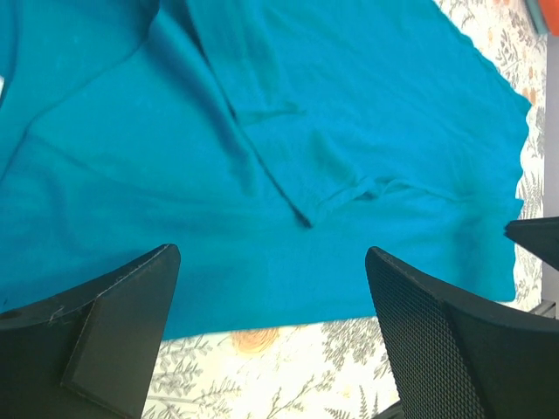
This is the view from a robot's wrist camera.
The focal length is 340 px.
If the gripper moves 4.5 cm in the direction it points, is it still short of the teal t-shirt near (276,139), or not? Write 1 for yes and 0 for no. 1
